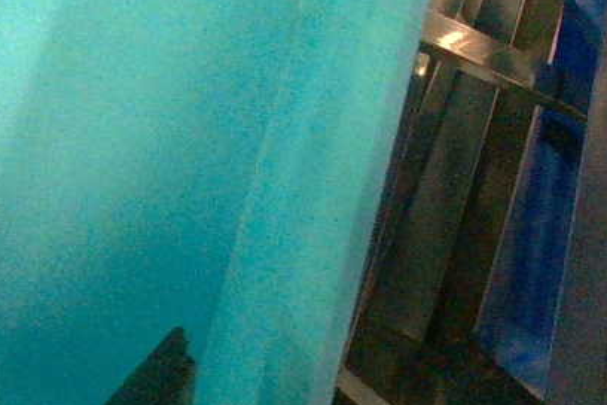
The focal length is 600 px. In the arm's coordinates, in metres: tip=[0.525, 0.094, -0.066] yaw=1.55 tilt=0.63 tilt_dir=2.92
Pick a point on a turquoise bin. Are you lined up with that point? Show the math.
Turquoise bin: pixel (94, 75)
Where the gripper would land if it went straight down: (320, 344)
Error right in the picture ~ -0.051 m
Error up in the picture ~ 0.068 m
Picture right, in the arm's axes = (cos(yaw), sin(yaw)) = (cos(1.55), sin(1.55)) = (0.021, 1.000)
Picture up, in the arm's axes = (-sin(yaw), cos(yaw)) = (-1.000, 0.021)
Move = error right * picture right + error up * picture up = -0.051 * (0.021, 1.000) + 0.068 * (-1.000, 0.021) = (-0.069, -0.050) m
Target = tip + move = (0.525, 0.094) + (-0.069, -0.050) = (0.456, 0.044) m
Distance to move = sqrt((-0.069)**2 + (-0.050)**2) = 0.085 m
Lined up (within 0.02 m)? 0.085 >= 0.02, so no
